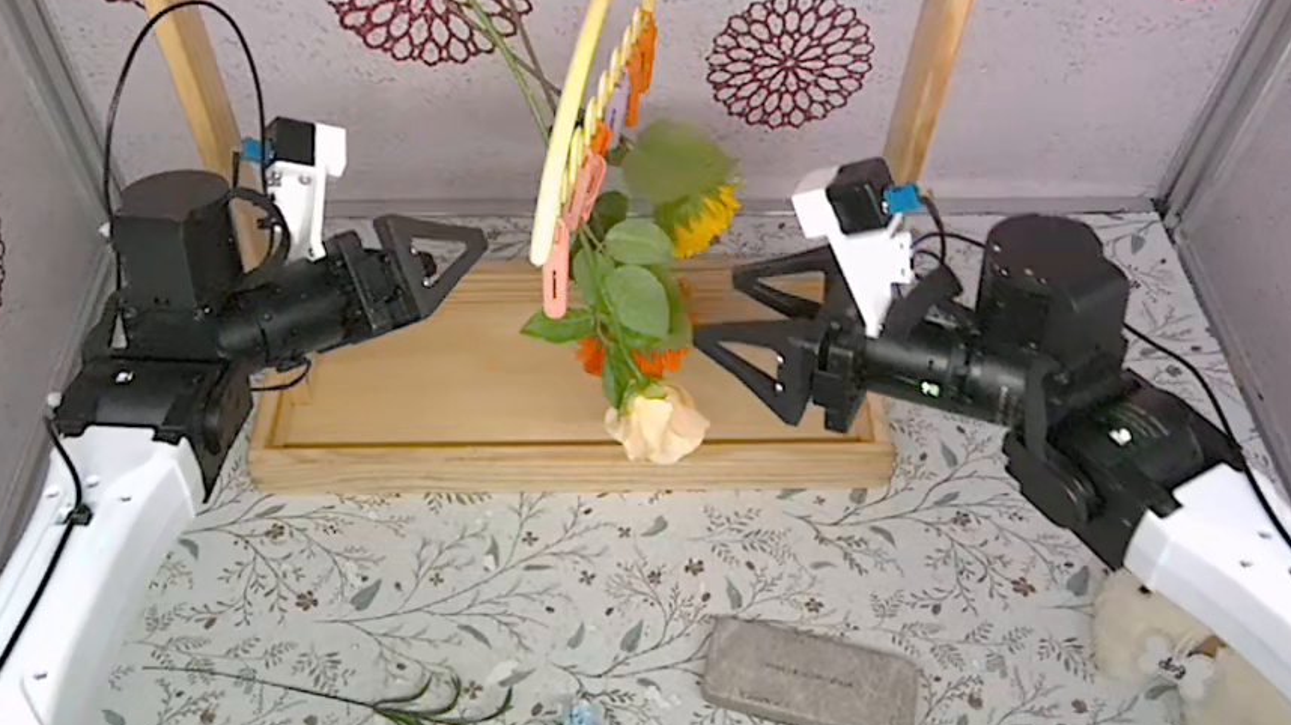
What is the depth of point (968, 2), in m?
0.72
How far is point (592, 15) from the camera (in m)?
0.64
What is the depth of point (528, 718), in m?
0.88
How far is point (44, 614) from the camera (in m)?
0.47
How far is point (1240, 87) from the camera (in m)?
1.14
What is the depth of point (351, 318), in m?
0.69
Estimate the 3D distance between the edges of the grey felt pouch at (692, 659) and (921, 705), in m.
0.18
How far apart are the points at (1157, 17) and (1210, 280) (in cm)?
31.3
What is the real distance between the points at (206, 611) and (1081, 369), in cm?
72.2
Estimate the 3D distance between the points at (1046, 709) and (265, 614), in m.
0.64
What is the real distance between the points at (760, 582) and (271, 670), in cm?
41.2
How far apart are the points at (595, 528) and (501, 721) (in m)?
0.19
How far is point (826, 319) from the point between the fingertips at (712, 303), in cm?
9.1
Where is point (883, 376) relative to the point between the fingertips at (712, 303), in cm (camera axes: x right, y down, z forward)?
9.0, 4.2, -6.0
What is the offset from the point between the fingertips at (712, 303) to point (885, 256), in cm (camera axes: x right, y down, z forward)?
8.4, -2.4, -8.6
